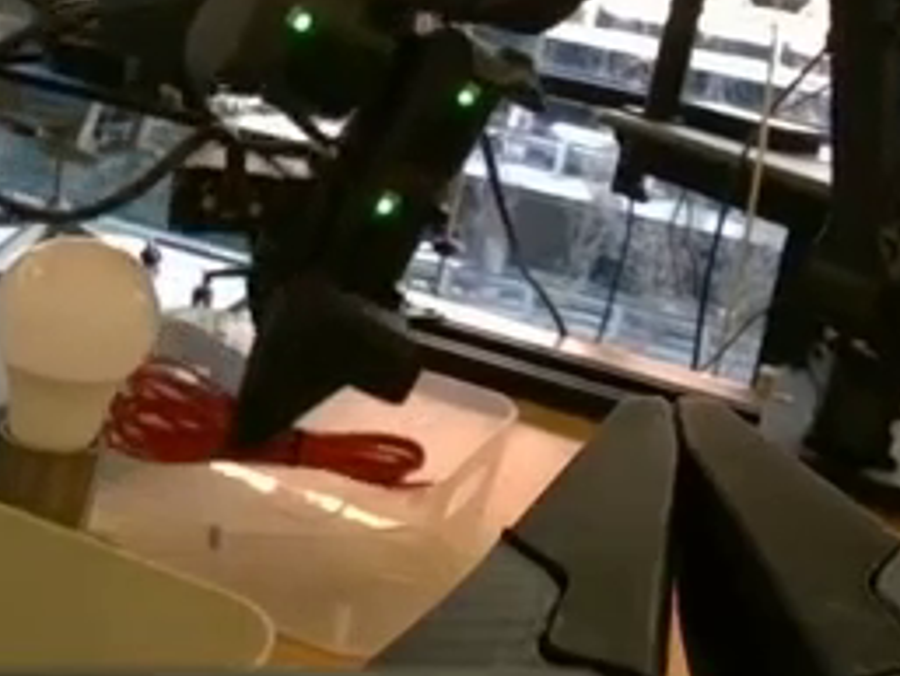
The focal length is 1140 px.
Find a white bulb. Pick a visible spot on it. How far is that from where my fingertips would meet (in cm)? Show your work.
Where the fingertips would meet: at (662, 447), depth ~ 11.0 cm
White bulb: at (75, 292), depth ~ 40.7 cm
Forward = object depth - fingertip depth = 40.7 - 11.0 = 29.7 cm
Right of the fingertips ~ -18.4 cm
Down from the fingertips ~ -0.3 cm
Distance = sqrt(forward**2 + right**2 + down**2) = sqrt(29.7**2 + (-18.4)**2 + (-0.3)**2) = 34.9 cm
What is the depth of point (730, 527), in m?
0.079
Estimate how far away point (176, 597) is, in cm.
35.2
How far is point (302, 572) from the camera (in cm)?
51.9
